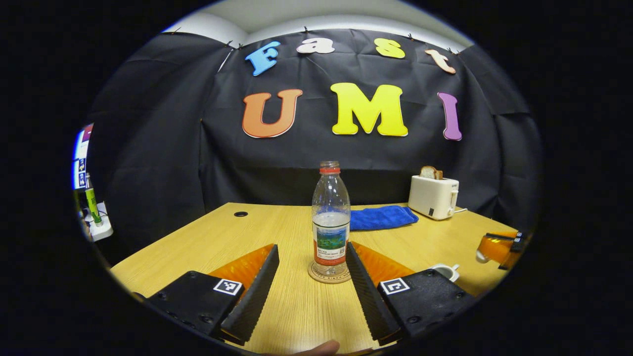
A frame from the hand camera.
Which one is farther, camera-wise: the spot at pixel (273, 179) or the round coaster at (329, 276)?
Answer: the spot at pixel (273, 179)
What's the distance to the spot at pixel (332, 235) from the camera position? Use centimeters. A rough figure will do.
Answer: 21 cm
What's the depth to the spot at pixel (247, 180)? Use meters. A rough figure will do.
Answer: 0.63 m
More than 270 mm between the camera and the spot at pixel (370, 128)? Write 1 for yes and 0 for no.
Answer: 1
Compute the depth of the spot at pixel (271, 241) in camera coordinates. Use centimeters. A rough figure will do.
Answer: 33 cm
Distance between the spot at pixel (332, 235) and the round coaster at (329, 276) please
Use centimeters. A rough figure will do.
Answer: 8 cm
